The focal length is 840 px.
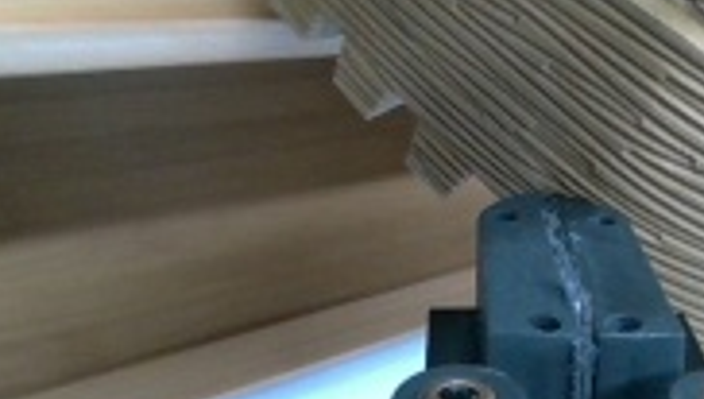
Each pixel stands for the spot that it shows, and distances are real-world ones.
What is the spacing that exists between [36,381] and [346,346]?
0.110 metres

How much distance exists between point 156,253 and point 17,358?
6.4 centimetres

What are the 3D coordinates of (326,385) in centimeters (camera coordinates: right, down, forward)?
(-0.9, 7.3, 33.4)

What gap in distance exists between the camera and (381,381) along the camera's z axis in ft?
1.128

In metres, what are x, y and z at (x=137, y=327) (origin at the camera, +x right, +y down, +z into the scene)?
(-0.076, 0.046, 0.316)

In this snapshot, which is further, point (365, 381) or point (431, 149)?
point (365, 381)

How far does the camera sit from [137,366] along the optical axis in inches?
11.96

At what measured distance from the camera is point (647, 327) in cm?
7.9

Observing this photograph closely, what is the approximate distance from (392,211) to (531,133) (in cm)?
27.6

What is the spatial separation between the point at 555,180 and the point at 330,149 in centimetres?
28.8

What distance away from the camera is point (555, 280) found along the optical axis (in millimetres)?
88

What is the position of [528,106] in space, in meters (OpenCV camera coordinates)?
(0.025, -0.013, 0.116)

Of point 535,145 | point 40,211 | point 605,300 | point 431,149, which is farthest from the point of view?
point 40,211

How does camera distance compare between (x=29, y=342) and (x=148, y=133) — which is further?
(x=148, y=133)

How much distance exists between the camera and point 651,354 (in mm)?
78

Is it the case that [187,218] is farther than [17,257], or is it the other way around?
[187,218]

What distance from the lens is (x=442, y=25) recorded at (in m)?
0.136

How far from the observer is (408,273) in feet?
1.227

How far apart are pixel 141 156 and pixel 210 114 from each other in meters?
0.042

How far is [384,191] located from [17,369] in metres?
0.176

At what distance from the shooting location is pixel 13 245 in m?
0.319

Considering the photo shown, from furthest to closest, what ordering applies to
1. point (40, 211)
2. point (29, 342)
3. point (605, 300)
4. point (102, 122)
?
point (102, 122)
point (40, 211)
point (29, 342)
point (605, 300)

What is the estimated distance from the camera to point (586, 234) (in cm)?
9.9
